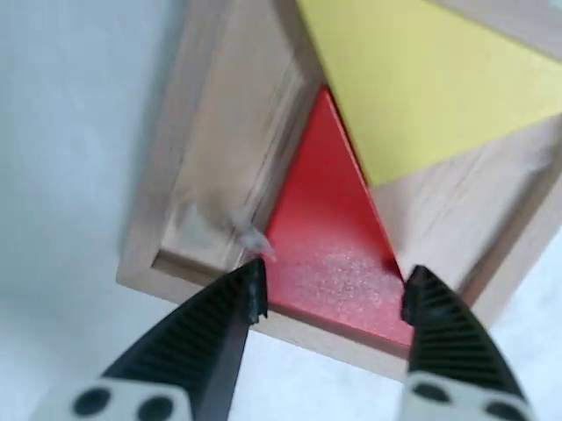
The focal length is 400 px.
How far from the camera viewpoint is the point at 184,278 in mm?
139

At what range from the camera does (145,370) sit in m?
0.082

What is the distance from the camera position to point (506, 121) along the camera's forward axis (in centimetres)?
11.2

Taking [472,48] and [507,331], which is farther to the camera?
[507,331]

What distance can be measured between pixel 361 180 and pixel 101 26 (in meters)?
0.090

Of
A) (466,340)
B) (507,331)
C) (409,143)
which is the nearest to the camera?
(466,340)

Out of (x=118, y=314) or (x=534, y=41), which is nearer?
(x=534, y=41)

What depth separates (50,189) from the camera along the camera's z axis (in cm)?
13.8

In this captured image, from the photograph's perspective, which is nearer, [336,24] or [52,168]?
[336,24]

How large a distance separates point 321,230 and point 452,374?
0.196ft

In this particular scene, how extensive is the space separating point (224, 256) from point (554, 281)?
0.392 ft

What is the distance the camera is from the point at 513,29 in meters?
0.103

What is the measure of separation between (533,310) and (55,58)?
186mm

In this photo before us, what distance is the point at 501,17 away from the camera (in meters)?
0.102

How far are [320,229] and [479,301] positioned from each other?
60mm

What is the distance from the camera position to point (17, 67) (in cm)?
12.4

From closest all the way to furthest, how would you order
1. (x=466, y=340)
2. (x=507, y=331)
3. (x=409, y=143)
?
(x=466, y=340) → (x=409, y=143) → (x=507, y=331)

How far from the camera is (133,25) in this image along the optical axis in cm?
11.9

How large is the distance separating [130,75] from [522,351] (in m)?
0.176

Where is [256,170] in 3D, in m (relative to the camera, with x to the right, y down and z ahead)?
(-0.006, -0.011, 0.129)

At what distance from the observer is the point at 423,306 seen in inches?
4.10

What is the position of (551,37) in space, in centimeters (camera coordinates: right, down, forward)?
(7.2, -4.4, 10.4)

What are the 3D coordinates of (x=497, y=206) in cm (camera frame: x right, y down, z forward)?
(7.1, 0.1, 12.8)
